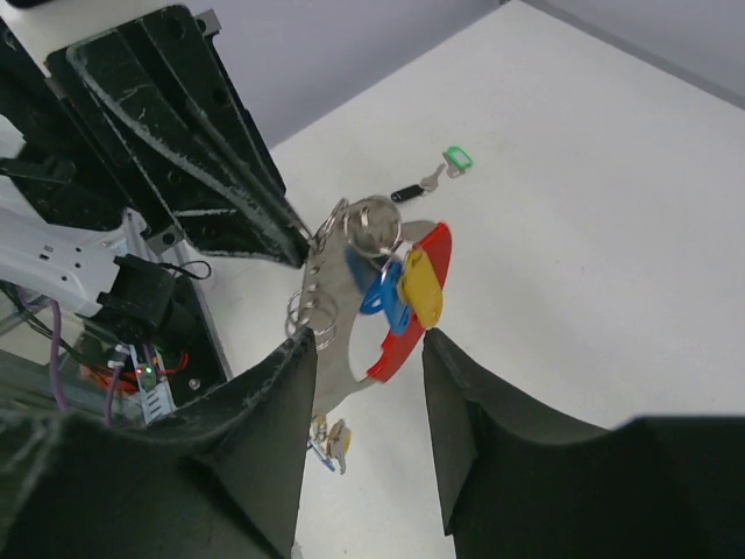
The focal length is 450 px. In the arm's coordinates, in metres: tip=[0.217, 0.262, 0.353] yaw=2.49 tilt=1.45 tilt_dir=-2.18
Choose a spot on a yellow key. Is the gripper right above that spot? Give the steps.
Yellow key: pixel (420, 285)
Spot straight below the gripper: (477, 488)
Error right in the image ≈ 0.010 m (measured in the arm's xy plane; from this camera angle, the point appears left of the landing spot)
Error up in the image ≈ 0.041 m
Image right, in the arm's axes = (cos(yaw), sin(yaw)) = (cos(2.49), sin(2.49)) = (-0.795, 0.606)
Image up, in the arm's axes = (-sin(yaw), cos(yaw)) = (-0.606, -0.795)
Move = error right × image right + error up × image up = 0.010 × (-0.795, 0.606) + 0.041 × (-0.606, -0.795) = (-0.033, -0.027) m
New position = tip + move = (0.217, 0.262) + (-0.033, -0.027) = (0.184, 0.235) m
Length of the move = √((-0.033)² + (-0.027)²) = 0.043 m
Lined up (within 0.02 m)? 0.043 ≥ 0.02, so no
